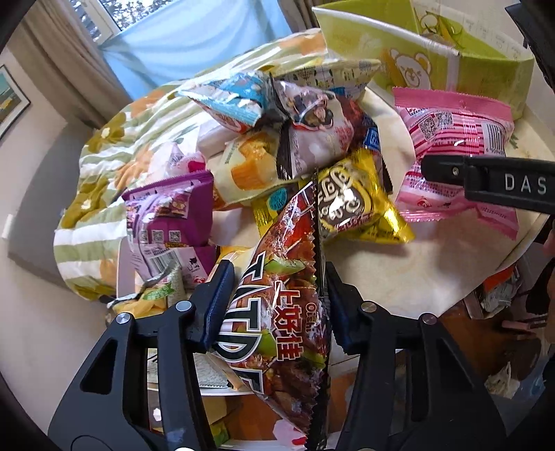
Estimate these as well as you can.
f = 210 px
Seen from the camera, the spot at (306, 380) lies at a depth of 64 millimeters.
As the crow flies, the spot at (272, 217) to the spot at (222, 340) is 132 millimeters.
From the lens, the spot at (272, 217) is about 194 millimeters away.
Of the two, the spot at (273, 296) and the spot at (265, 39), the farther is the spot at (265, 39).
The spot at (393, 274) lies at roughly 160 millimeters from the camera.
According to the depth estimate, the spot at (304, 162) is 158 millimeters from the camera.
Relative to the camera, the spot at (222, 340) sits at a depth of 71 millimeters.
